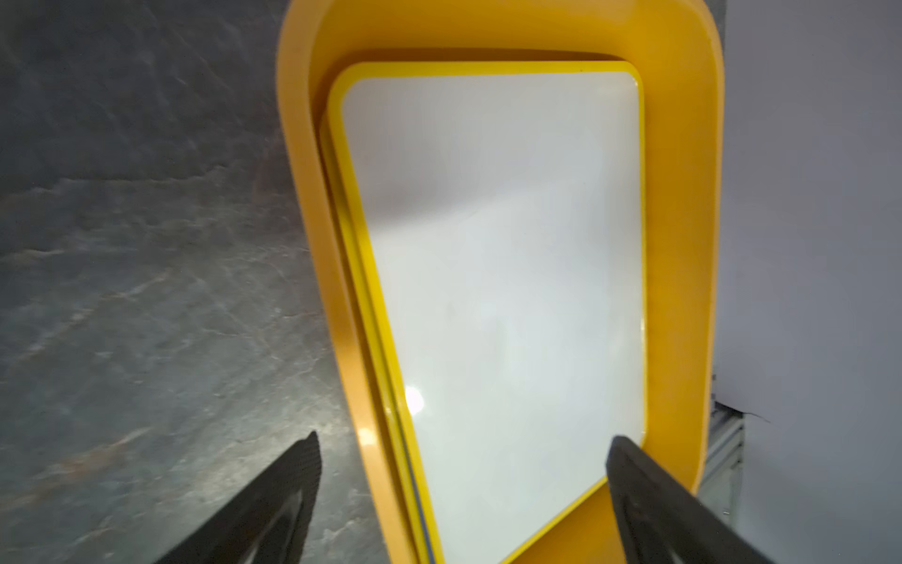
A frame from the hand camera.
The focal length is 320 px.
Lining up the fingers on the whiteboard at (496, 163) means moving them 0.8 in right and 2.5 in up.
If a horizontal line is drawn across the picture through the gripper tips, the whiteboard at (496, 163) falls above it.
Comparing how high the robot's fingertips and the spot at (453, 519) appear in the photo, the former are higher.
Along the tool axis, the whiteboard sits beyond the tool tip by 4.1 in.
